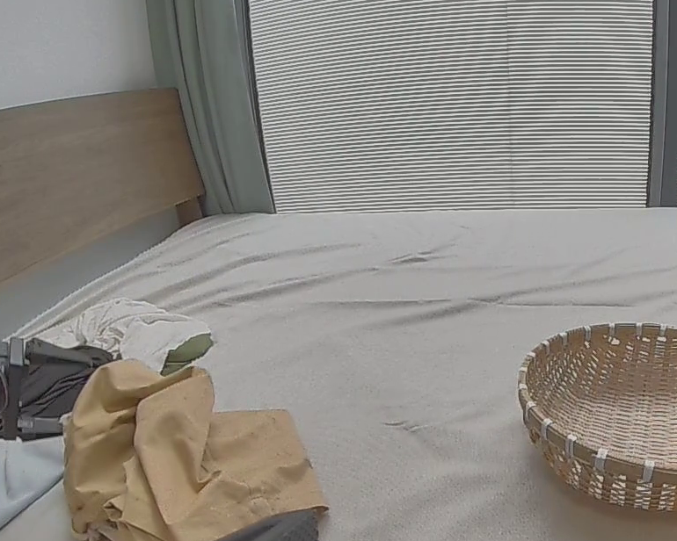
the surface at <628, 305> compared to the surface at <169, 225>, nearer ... surface at <628, 305>
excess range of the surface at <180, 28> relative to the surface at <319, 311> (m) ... 0.7
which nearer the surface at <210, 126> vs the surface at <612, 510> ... surface at <612, 510>
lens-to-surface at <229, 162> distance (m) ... 1.7
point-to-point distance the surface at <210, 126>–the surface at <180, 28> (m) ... 0.3
